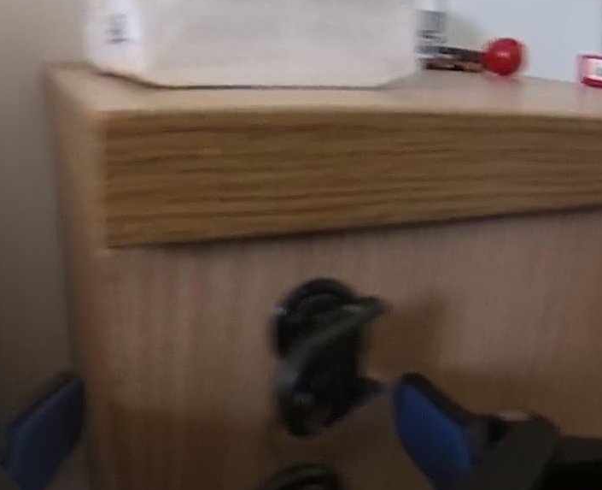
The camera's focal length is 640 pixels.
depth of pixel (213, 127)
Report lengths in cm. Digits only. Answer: 11
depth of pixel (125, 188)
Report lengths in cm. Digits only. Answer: 11
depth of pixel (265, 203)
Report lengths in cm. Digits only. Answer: 12
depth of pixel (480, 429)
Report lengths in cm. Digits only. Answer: 11
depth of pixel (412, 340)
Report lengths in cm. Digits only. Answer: 16
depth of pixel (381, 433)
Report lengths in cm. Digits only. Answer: 17
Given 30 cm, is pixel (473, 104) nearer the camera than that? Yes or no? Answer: yes
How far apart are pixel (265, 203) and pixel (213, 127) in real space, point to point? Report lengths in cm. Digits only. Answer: 2
